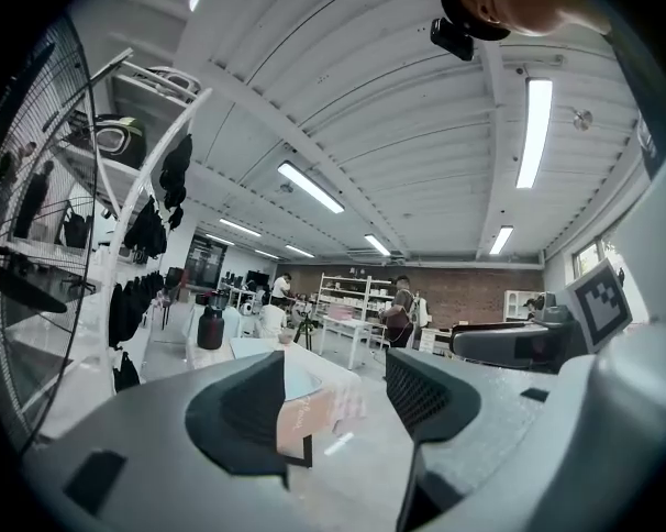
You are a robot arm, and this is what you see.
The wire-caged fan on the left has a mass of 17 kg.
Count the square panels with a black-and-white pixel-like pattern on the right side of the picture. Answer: One
Guess how far point (422, 161) is from the lens. Report lengths in m. Answer: 1.70
How much more distant than point (421, 179) is point (361, 311) (m)? Answer: 2.93
Please tell me the depth of the point located at (301, 377) as seen from the camera. Report lengths in m. Answer: 0.67
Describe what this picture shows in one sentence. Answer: A fisheye view past a gripper's jaws shows a large workshop-like room with a table, white shelves, dark items hanging from a rack on the left and a few people in the background.
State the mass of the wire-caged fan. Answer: 17 kg
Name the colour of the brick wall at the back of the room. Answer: Brown
